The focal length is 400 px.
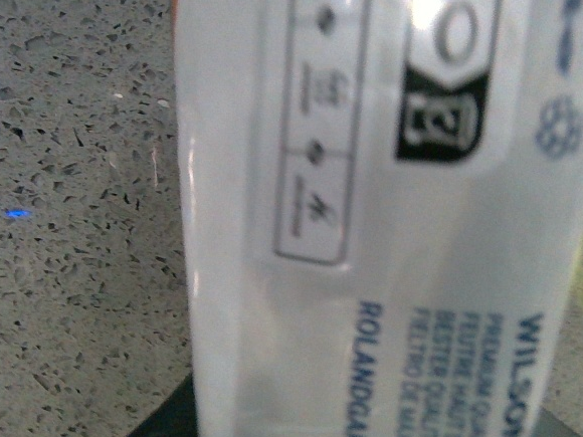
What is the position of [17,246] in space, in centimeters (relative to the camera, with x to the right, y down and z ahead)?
(-6.8, 0.7, 9.9)

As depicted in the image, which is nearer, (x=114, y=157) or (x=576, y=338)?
(x=114, y=157)

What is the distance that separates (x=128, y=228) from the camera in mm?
107

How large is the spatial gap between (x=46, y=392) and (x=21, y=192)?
54mm

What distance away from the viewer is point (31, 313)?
103mm

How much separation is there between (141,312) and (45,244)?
3.0cm

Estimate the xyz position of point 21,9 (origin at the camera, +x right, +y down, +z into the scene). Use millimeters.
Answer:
(-60, -47, 91)

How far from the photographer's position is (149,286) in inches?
4.41

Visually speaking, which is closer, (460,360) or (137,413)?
(460,360)

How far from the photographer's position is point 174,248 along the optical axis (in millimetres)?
112

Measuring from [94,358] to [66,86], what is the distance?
7.1cm

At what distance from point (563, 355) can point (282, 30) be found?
8.37 inches

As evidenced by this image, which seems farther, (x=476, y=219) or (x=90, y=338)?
(x=90, y=338)

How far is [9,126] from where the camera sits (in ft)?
0.308

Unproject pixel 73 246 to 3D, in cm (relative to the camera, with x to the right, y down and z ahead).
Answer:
(-5.6, 0.7, 10.4)

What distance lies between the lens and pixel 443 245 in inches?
2.11

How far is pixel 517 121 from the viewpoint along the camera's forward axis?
52 millimetres

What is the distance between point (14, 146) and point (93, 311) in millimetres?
46

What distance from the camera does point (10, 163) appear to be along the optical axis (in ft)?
0.312

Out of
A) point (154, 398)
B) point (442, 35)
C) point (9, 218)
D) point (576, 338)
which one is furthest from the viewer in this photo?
point (576, 338)

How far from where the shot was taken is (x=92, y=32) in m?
0.096

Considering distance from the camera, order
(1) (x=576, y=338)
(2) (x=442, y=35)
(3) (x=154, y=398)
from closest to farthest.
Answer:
(2) (x=442, y=35) < (3) (x=154, y=398) < (1) (x=576, y=338)
